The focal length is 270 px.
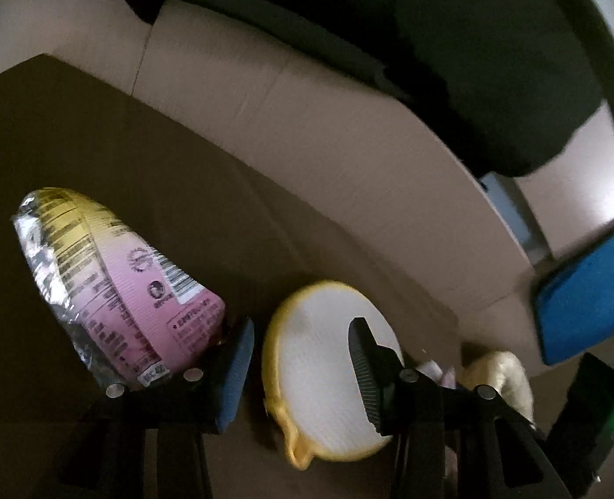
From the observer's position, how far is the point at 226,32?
0.126 meters

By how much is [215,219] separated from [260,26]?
0.119 meters

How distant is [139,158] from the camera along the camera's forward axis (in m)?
0.140

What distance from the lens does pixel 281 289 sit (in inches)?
6.19

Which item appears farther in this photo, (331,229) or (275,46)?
(331,229)

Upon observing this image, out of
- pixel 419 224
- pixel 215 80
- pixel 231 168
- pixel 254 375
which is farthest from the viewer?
pixel 419 224

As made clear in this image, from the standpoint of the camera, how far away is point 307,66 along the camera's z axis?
13.9cm

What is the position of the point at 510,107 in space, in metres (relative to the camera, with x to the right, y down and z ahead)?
(0.121, -0.084, 0.109)

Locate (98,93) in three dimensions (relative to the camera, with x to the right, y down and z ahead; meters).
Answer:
(-0.167, -0.127, 0.141)

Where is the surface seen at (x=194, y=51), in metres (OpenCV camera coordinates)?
(-0.075, -0.136, 0.136)

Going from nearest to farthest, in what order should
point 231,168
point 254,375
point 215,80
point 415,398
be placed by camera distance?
1. point 415,398
2. point 254,375
3. point 215,80
4. point 231,168

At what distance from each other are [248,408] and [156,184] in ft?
0.434

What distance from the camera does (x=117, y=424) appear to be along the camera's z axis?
0.050 metres

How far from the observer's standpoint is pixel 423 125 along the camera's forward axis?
0.151 meters

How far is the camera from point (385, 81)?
0.423 ft

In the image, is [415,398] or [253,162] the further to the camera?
[253,162]

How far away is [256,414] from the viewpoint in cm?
10.8

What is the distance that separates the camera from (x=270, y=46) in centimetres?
13.2

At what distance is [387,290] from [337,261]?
0.054 m

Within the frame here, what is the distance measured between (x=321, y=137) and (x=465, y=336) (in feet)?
1.019

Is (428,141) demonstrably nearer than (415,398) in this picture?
No

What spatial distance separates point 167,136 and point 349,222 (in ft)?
0.517

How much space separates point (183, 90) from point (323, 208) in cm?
14.4
